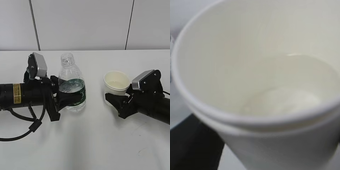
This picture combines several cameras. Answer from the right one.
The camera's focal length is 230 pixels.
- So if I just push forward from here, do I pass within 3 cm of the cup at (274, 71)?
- yes
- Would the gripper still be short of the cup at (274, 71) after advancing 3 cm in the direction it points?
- no
